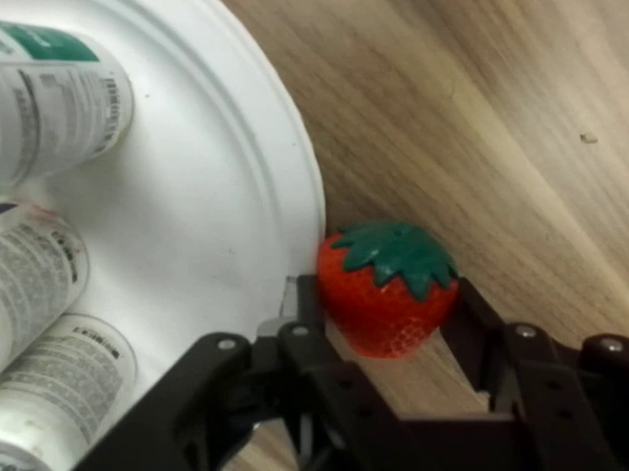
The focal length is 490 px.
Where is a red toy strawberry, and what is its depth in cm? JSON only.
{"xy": [386, 268], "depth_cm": 14.6}
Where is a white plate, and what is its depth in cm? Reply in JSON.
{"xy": [195, 212], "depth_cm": 17.5}
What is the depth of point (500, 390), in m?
0.12
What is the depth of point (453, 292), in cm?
15.3
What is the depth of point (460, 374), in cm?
19.7
